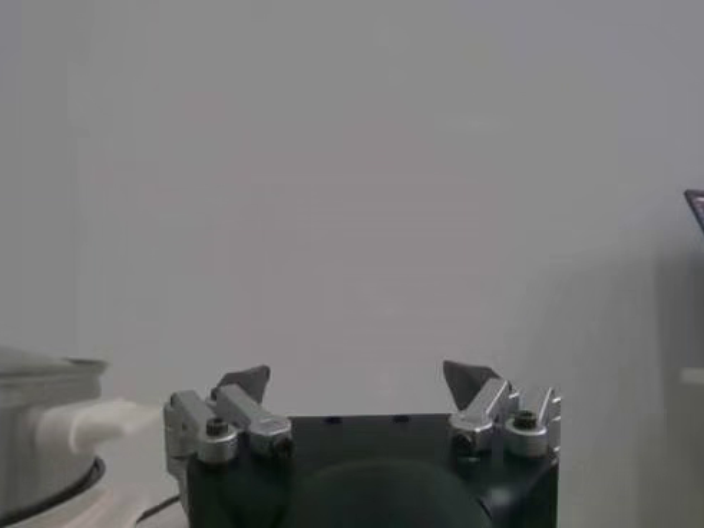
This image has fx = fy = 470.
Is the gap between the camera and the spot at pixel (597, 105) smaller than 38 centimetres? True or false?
False.
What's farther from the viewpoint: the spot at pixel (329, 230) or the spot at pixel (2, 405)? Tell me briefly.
It's the spot at pixel (329, 230).
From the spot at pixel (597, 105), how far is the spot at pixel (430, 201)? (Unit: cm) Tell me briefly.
Approximately 29.6 centimetres.
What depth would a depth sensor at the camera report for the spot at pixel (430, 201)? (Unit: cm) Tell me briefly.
That's 67.5 centimetres.
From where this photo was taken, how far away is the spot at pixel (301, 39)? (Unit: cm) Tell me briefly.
Roughly 69.2 centimetres.
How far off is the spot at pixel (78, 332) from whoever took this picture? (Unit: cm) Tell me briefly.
About 62.7 centimetres from the camera.
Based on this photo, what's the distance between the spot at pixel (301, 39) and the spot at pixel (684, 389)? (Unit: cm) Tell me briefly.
The distance is about 73.6 centimetres.
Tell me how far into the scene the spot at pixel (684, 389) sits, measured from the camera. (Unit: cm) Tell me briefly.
Approximately 65.5 centimetres.
